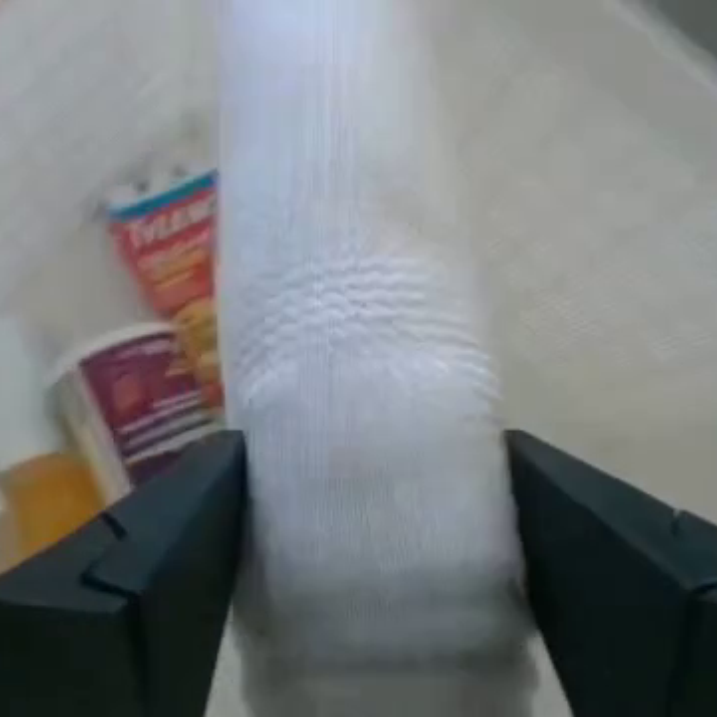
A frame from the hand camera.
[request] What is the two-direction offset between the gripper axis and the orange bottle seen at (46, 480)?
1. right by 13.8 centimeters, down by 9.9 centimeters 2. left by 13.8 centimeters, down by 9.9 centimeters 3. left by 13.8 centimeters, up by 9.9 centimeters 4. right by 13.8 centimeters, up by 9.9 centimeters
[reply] 2
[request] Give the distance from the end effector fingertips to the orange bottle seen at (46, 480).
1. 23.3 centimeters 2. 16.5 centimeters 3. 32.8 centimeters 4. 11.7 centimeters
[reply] 1
